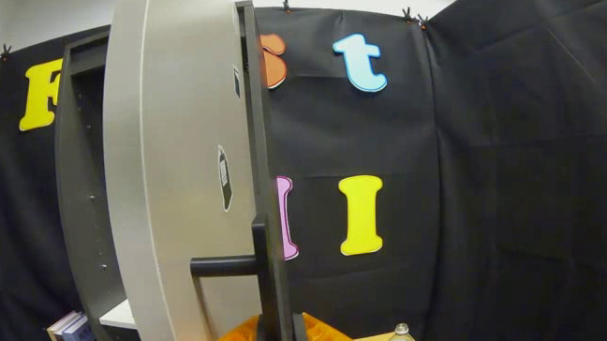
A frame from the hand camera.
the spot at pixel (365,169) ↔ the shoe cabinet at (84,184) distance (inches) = 31.5
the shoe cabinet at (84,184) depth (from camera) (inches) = 17.3
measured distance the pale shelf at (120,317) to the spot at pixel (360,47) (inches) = 44.5
